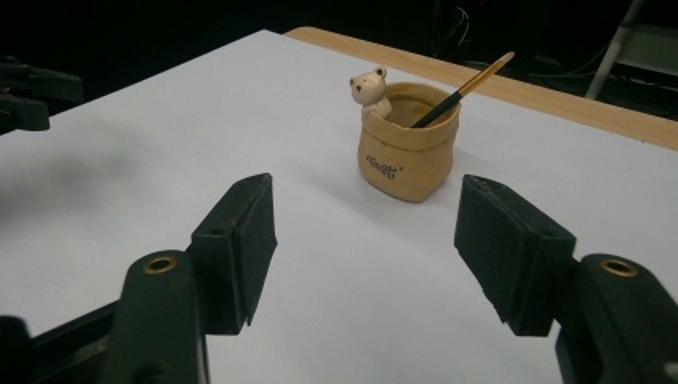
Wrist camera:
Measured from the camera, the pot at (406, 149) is 0.27 m away.
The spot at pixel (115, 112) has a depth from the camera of 0.47 m.
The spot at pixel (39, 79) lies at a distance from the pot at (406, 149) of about 0.33 m.
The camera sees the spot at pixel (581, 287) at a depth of 0.07 m.
